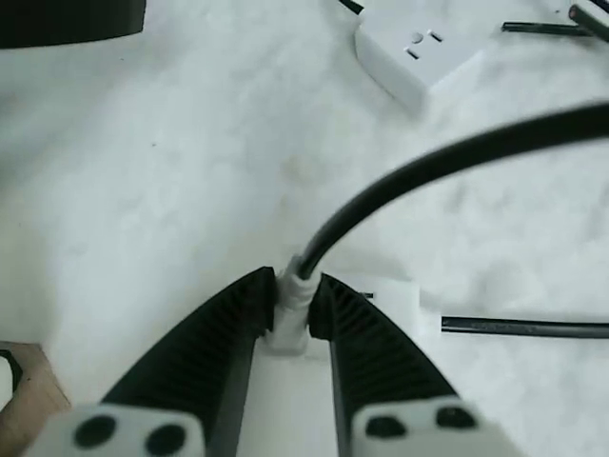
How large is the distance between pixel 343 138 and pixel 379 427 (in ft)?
0.459

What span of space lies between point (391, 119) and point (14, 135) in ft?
0.656

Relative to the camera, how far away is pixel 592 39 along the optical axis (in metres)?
0.187

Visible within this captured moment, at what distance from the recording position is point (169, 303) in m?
0.181

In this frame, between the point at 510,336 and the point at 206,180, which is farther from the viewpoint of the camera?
the point at 206,180

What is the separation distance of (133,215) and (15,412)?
0.090 m

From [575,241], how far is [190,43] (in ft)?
0.674

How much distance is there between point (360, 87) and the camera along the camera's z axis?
0.669 ft

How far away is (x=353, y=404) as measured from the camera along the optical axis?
0.274ft

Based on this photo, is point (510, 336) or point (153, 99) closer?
point (510, 336)

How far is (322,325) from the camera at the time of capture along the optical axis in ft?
0.399

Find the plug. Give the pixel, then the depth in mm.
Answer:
[288, 319], 130 mm

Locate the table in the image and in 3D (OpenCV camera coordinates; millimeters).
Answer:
[143,190], at (-73, -15, 204)

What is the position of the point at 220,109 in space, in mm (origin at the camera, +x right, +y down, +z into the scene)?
(-39, -55, 214)

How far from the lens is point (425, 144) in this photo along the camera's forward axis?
185mm

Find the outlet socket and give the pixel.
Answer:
(419,48)

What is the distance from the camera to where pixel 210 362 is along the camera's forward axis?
0.311ft

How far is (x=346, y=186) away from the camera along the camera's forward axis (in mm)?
185

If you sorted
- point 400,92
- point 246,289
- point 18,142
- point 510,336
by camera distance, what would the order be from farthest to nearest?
point 18,142, point 400,92, point 510,336, point 246,289

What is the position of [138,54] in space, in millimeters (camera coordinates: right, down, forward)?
(-88, -92, 239)
